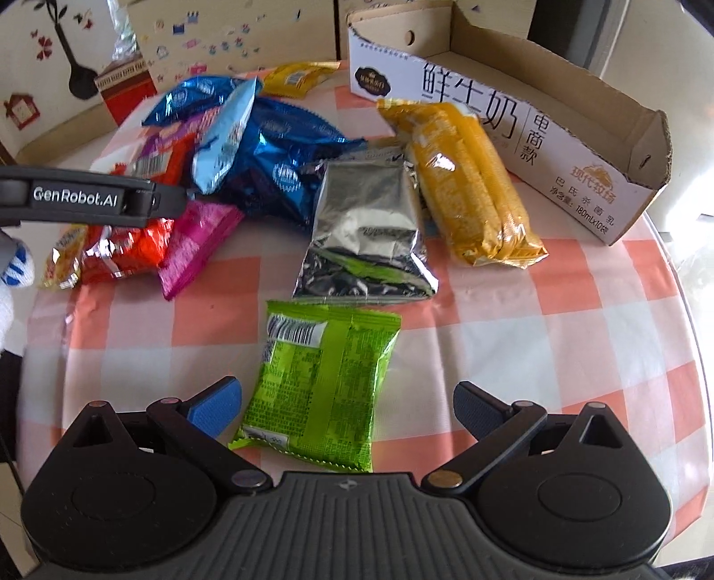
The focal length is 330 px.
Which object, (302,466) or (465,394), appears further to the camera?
(302,466)

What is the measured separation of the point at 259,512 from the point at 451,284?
0.534 ft

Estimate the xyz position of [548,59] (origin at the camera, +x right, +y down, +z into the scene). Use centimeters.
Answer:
(22.7, -27.9, 24.6)

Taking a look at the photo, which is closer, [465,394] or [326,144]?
[465,394]

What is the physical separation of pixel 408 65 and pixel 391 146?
0.08 m

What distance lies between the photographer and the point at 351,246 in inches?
6.27

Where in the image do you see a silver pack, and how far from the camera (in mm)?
(366, 232), 161 mm

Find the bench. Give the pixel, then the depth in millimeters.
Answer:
[558, 348], 166 millimeters

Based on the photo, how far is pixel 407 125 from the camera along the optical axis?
0.18 m

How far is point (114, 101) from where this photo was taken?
1.536 feet

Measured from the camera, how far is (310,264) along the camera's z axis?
0.542ft

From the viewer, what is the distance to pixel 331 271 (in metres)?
0.17

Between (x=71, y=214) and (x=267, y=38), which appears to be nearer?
(x=71, y=214)

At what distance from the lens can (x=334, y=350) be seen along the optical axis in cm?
16.1

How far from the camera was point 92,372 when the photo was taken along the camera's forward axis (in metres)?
0.17

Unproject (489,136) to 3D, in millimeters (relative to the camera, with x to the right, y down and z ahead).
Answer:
(108, -129, 214)

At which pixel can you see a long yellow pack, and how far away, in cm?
(464, 188), 16.2 cm

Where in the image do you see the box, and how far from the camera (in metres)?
[580,147], 0.159 metres

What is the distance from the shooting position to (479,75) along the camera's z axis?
29.7cm

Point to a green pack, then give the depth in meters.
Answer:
(321, 384), 0.153 meters

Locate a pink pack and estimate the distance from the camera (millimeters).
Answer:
(197, 241), 181 millimeters

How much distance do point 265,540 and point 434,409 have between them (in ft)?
0.43

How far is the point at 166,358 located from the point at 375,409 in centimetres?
12.2
